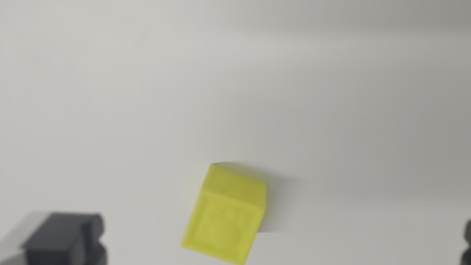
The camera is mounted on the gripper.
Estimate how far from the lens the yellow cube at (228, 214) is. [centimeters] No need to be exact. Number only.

37

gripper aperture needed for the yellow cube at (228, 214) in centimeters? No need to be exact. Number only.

5

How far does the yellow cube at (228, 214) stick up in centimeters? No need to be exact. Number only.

5

